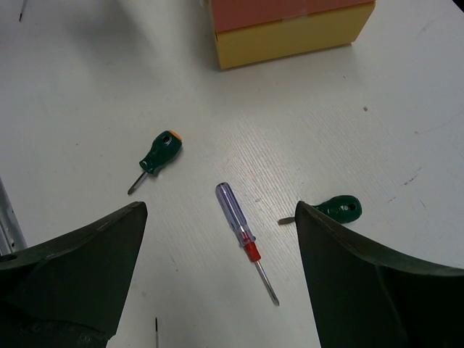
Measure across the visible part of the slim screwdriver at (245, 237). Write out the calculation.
Physical size ~ 16.2 cm
Edges: (218, 184), (279, 304)
Size in the image = sqrt((279 - 218)**2 + (304 - 184)**2) = 135 px
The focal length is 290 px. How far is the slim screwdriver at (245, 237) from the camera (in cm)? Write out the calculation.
Depth = focal length * physical size / size in the image = 290 * 16.2 / 135 = 34.8 cm
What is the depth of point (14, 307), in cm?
6.1
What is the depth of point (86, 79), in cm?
41.5
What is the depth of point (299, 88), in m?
0.400
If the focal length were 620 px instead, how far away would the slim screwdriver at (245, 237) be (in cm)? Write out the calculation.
Depth = focal length * physical size / size in the image = 620 * 16.2 / 135 = 74.4 cm
